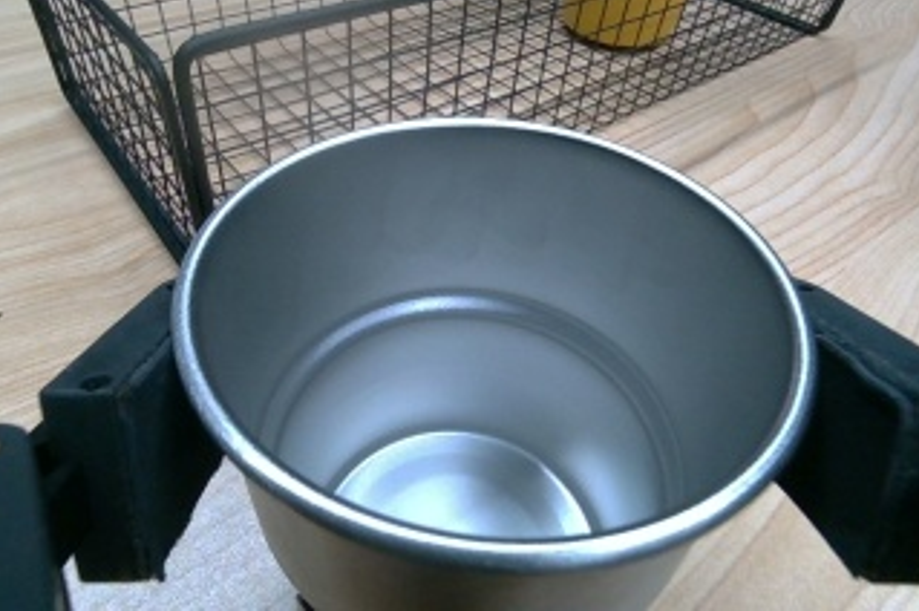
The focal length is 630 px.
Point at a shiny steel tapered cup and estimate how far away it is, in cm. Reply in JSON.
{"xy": [496, 350], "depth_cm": 11.3}
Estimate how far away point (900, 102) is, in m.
0.303
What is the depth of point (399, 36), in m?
0.322
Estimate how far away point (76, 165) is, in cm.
23.0
